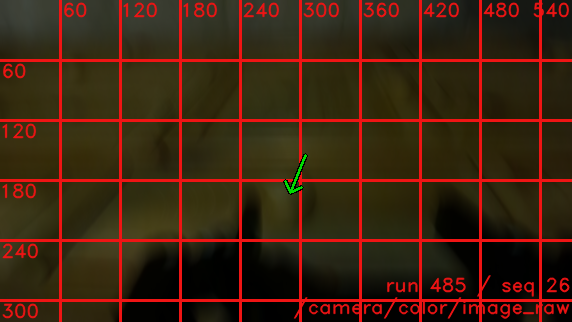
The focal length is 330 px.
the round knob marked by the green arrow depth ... 293 mm
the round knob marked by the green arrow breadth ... 47 mm
